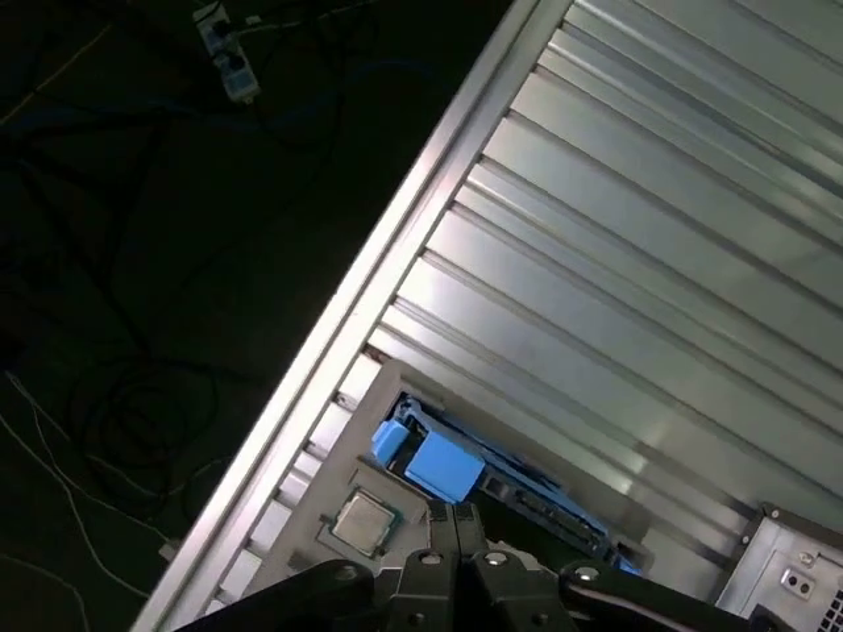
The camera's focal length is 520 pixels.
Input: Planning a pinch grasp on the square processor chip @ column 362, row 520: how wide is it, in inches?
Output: roughly 1.4 inches
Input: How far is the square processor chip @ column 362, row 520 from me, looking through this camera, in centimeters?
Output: roughly 34.4 centimeters
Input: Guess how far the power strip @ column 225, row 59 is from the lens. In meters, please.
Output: roughly 1.195 meters
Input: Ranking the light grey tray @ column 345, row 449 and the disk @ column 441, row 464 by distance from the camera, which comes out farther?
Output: the light grey tray
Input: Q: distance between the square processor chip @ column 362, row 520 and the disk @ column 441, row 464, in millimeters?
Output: roughly 161 millimeters
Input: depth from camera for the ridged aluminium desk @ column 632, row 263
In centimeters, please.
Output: roughly 37.6 centimeters
